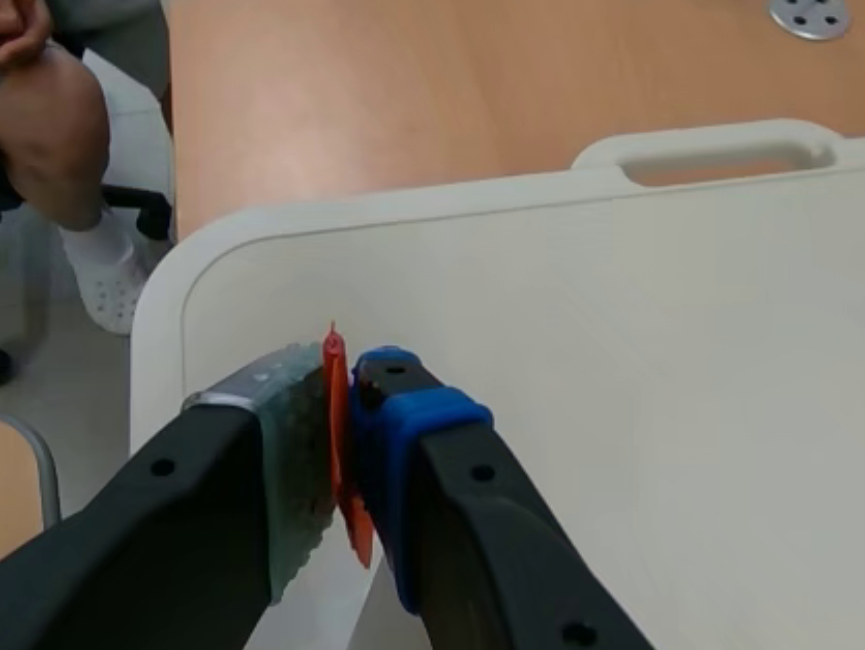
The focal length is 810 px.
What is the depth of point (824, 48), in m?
0.728
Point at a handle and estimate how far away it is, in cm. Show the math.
Position in the image: (808, 145)
Edges: (579, 157), (842, 141)
Size in pixels = sqrt((842 - 579)**2 + (157 - 141)**2) = 263 px
True size ~ 12.3 cm
Distance = focal length * true size / size in pixels = 810 * 12.3 / 263 = 37.9 cm
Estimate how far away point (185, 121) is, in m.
0.670
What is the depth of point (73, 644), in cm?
6.7
